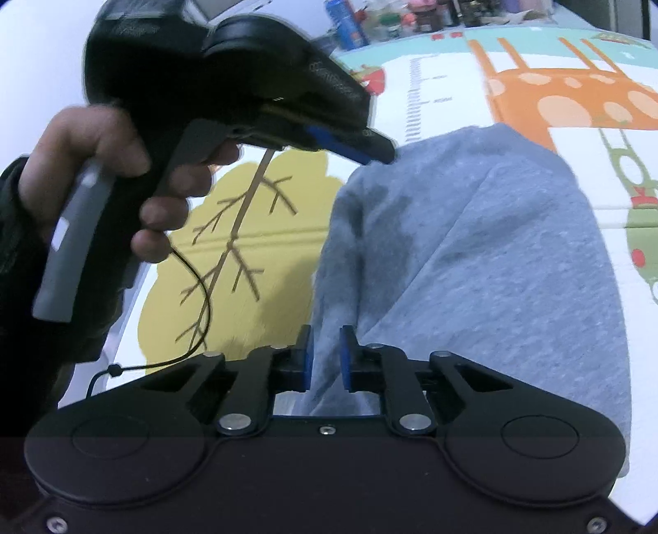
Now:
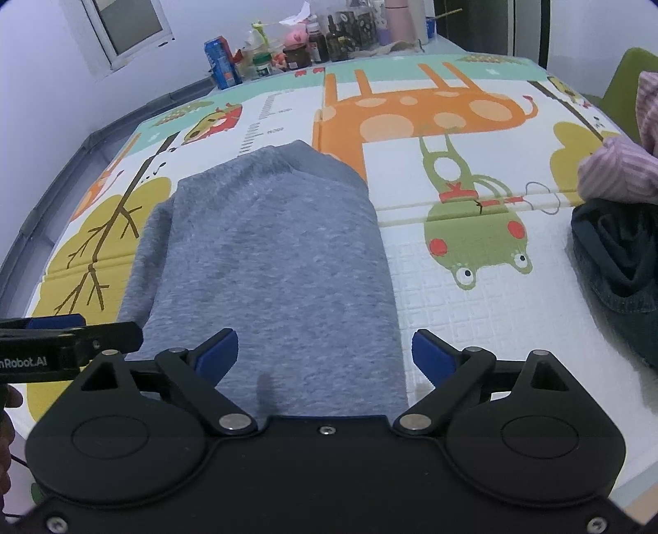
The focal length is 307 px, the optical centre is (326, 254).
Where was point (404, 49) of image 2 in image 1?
[536, 19]
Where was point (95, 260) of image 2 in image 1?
[235, 236]
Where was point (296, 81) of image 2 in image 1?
[436, 45]
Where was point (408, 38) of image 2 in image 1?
[537, 7]
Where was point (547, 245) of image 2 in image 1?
out of view
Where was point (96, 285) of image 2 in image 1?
[243, 268]
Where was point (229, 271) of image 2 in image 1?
[471, 276]
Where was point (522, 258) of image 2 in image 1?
out of view
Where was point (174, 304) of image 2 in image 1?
[408, 317]
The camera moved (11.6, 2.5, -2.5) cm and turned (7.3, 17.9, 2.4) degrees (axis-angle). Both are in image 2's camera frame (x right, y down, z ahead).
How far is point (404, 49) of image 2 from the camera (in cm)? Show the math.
Same point in image 1: (536, 19)
Lens distortion: too large to triangulate
Depth by eye: about 69.3 cm
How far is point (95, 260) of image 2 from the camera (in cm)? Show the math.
Same point in image 1: (235, 236)
Lens distortion: too large to triangulate
Depth by eye: about 38.5 cm
